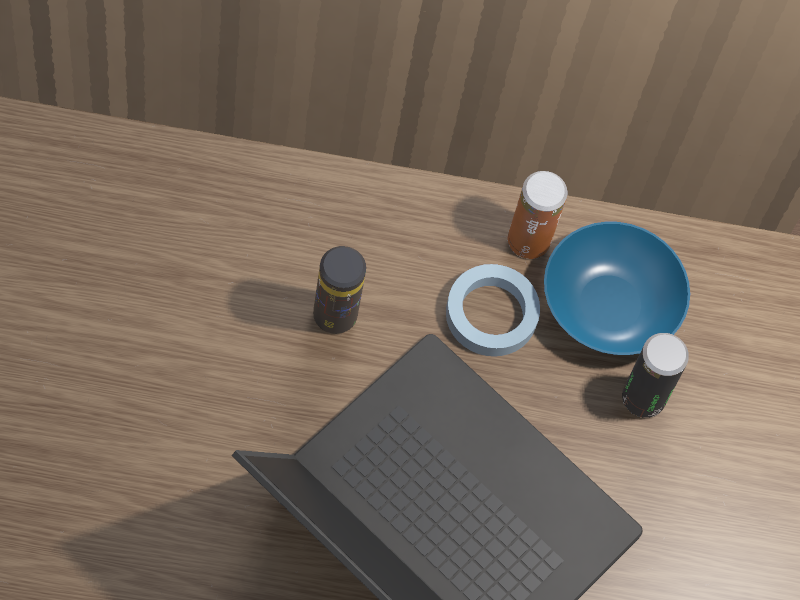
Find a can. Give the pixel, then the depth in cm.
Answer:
(537, 214), 258.4 cm

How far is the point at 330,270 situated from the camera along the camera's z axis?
251.0cm

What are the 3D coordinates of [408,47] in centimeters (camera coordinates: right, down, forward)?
(1.2, -35.4, 310.4)

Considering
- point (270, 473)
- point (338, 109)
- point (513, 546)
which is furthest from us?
point (338, 109)

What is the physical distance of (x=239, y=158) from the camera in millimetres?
2713

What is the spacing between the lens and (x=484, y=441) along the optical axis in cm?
257.1

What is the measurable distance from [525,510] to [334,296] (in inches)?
12.95

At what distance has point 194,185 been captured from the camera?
269.1 centimetres

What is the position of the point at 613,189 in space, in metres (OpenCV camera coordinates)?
(0.326, -0.169, 3.378)

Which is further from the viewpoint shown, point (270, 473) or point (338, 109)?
point (338, 109)

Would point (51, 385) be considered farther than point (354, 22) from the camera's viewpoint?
No

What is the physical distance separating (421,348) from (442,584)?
0.291 metres

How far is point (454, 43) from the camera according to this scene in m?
3.078

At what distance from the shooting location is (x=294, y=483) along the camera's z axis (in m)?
2.411

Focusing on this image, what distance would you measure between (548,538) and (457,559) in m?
0.109

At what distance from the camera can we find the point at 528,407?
260.8cm

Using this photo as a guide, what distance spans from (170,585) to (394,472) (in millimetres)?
286

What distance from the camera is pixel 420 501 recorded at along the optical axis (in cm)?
253.0
